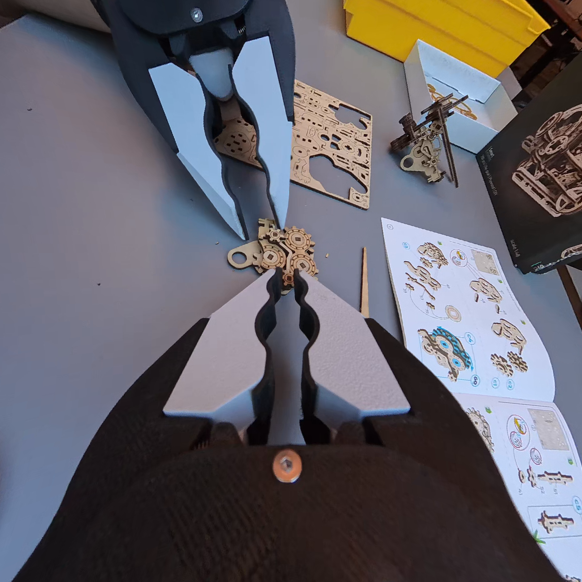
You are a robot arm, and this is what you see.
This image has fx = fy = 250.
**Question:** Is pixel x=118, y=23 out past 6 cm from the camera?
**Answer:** Yes.

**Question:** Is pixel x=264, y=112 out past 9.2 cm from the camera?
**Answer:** Yes.

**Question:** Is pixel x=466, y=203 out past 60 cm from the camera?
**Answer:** No.

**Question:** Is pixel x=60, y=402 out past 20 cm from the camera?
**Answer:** No.

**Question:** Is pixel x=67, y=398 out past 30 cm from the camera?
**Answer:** No.

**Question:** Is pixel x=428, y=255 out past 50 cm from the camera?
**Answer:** No.

